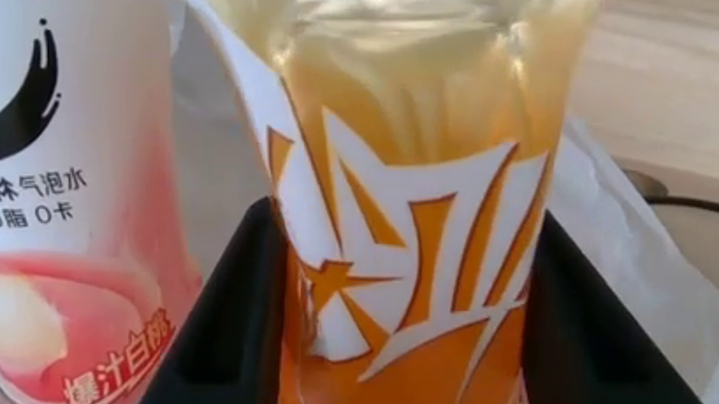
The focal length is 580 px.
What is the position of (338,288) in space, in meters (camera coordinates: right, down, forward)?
(-0.003, 0.013, 0.086)

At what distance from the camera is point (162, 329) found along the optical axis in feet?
0.471

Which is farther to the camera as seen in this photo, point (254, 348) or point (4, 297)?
point (4, 297)

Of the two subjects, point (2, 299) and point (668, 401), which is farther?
point (2, 299)

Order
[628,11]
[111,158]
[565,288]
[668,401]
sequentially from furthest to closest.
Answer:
[628,11], [111,158], [565,288], [668,401]

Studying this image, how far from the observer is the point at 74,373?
137mm

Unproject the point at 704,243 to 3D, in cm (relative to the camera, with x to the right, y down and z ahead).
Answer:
(16.1, 2.0, 26.9)

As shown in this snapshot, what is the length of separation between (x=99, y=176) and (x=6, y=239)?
25 mm

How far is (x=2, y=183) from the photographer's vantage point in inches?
4.40

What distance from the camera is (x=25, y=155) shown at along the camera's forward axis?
10.9 centimetres

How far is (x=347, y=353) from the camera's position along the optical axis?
91mm

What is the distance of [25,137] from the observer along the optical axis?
107mm

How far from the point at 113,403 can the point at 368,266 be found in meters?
0.096

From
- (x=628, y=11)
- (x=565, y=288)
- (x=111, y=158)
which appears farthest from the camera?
(x=628, y=11)

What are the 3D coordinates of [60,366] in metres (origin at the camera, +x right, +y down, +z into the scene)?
(-0.072, 0.040, 0.136)

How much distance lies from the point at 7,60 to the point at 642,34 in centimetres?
32.5

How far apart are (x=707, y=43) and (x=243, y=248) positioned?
1.025ft

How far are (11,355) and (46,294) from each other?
0.079ft

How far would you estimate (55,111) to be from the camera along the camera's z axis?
0.107 metres

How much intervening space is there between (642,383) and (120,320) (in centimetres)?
11.1

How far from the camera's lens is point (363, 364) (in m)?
0.092

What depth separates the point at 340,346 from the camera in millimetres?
91

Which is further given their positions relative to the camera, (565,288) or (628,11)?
(628,11)
